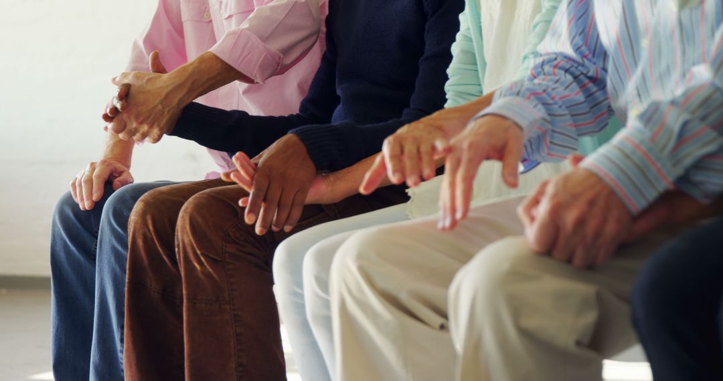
what's the real distance the spot at pixel (721, 299) to the spot at pixel (691, 99)
Measure in feet. Digits only. 1
distance camera the shirt cuff located at (632, 168)
Measure in feet. Digits only. 5
Tell me whether the spot at pixel (271, 174) is closer to the camera than the spot at pixel (691, 99). Yes or no? no
How far into the scene is the spot at pixel (669, 200), counting from the camera? Measure in feet. Digits only. 5
How far back from the lens is the spot at pixel (721, 299)? Measure in feet. Digits only. 5
